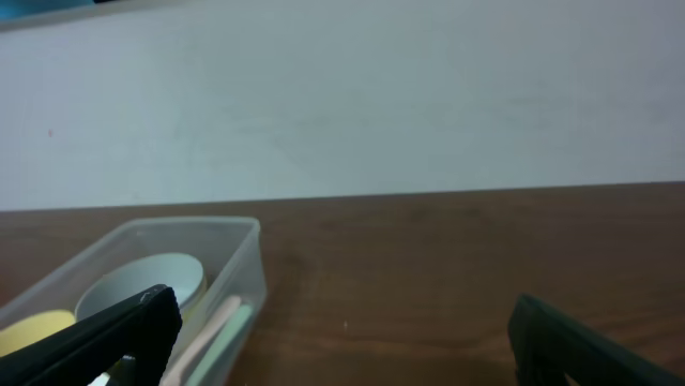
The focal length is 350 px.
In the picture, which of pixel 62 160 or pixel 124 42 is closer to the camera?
pixel 124 42

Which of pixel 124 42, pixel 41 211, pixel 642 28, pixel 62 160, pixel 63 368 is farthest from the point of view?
pixel 41 211

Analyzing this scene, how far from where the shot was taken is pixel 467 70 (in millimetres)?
497

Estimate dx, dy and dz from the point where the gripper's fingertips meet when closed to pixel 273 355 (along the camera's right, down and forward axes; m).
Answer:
(-0.065, 0.126, 0.246)

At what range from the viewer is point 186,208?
26.65 inches

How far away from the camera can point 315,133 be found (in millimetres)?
578

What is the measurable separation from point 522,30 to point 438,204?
0.916 ft

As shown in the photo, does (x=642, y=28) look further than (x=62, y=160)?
No

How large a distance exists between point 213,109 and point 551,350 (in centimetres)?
60.7

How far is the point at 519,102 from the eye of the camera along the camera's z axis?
19.94 inches

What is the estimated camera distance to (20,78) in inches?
25.37

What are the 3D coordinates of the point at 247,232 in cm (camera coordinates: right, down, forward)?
(-10.5, 4.7, 40.0)

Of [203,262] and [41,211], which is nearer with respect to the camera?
[203,262]

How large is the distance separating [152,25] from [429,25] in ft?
1.42

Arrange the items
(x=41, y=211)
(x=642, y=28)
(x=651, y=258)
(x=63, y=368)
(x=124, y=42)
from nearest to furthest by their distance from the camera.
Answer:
(x=63, y=368) < (x=651, y=258) < (x=642, y=28) < (x=124, y=42) < (x=41, y=211)

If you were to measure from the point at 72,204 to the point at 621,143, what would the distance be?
104.0 centimetres

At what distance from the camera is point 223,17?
528mm

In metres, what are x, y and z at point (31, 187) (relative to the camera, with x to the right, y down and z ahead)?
(-0.680, -0.010, 0.759)

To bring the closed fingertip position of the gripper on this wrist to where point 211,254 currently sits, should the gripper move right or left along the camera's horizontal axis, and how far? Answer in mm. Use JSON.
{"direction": "left", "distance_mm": 155}

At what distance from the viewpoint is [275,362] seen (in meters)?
0.33

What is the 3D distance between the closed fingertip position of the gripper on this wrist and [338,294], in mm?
329

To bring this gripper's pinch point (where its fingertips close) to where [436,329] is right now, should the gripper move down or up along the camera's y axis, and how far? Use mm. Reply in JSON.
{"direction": "down", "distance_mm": 104}

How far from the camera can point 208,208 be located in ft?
2.19

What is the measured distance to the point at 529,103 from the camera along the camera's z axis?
0.51 metres

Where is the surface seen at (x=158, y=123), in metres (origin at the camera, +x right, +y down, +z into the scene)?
(-0.328, -0.123, 0.628)

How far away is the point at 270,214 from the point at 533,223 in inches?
16.61

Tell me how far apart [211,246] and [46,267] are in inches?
13.34
